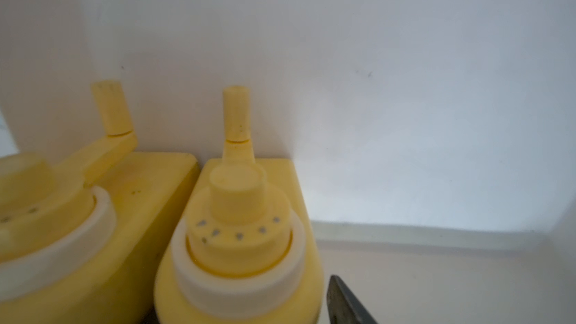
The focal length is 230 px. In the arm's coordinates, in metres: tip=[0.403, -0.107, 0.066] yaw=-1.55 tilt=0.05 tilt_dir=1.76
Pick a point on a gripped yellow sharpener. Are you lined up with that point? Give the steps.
Gripped yellow sharpener: pixel (50, 260)
Going straight down, the gripper lands at: (264, 210)
Gap right in the image ≈ -0.046 m
Gap up in the image ≈ 0.046 m (as if seen from straight overhead; perspective puts the point's pixel below the landing spot)
Image right, in the arm's axes = (cos(yaw), sin(yaw)) = (cos(-1.55), sin(-1.55)) = (0.021, -1.000)
Image up, in the arm's axes = (-sin(yaw), cos(yaw)) = (1.000, 0.021)
Move = gap right · image right + gap up · image up = -0.046 · (0.021, -1.000) + 0.046 · (1.000, 0.021) = (0.045, 0.047) m
New position = tip + move = (0.403, -0.107) + (0.045, 0.047) = (0.448, -0.060) m
Distance to move = √(0.045² + 0.047²) = 0.065 m
Lined up (within 0.02 m)? 0.065 ≥ 0.02, so no
